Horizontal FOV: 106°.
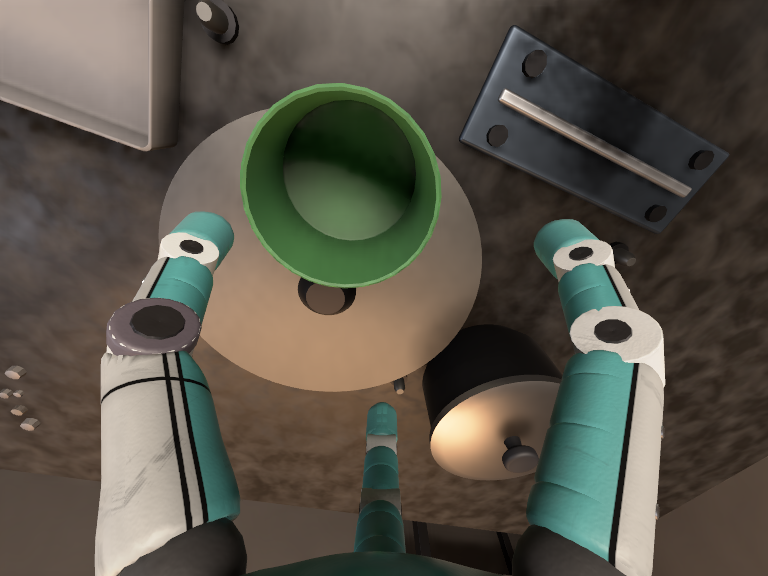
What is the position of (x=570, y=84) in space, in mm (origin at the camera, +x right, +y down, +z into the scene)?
(160, -174, 249)

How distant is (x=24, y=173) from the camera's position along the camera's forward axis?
0.884 ft

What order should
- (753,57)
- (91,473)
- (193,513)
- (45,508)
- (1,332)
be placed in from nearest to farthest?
(193,513) → (753,57) → (1,332) → (91,473) → (45,508)

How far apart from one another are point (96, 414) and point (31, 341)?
5.62 inches

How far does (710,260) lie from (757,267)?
6.9cm

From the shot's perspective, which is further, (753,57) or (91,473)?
(91,473)

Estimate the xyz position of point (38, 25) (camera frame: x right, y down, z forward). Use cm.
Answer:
(-25.9, -19.7, 21.8)

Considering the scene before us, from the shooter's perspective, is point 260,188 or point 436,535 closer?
point 260,188

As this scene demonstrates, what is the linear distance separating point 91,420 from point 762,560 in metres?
2.508

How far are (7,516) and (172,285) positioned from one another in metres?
1.808

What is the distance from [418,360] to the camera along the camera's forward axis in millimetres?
349

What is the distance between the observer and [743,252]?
1.152ft

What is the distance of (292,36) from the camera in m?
0.230

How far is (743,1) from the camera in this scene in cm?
23.4

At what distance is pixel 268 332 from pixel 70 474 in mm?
541

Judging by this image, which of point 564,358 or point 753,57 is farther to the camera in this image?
point 564,358

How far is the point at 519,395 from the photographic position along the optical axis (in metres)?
0.284

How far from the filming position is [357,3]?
8.76 inches

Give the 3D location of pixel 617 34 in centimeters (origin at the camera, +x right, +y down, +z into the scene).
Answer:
(19.3, -20.9, 24.0)

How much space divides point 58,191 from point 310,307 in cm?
26.6

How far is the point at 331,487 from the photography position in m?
0.574

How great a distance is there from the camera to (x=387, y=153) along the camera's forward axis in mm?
231

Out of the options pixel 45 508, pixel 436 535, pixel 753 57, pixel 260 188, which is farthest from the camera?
pixel 436 535
